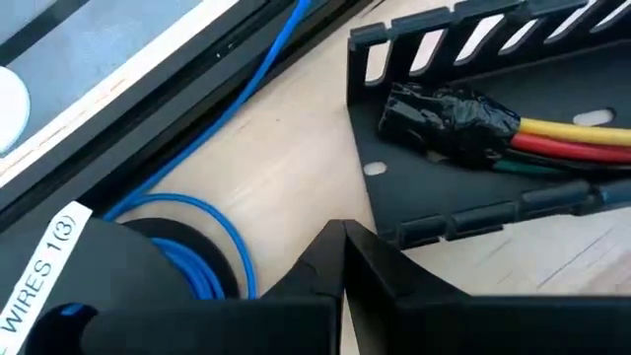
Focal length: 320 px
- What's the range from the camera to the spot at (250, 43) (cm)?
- 10.5 centimeters
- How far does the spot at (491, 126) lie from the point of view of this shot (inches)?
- 3.8 inches
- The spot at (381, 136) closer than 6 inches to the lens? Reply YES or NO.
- YES
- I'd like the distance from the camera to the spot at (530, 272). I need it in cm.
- 10.1 centimeters
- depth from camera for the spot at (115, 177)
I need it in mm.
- 108 millimeters
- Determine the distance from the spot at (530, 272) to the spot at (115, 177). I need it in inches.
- 5.5 inches
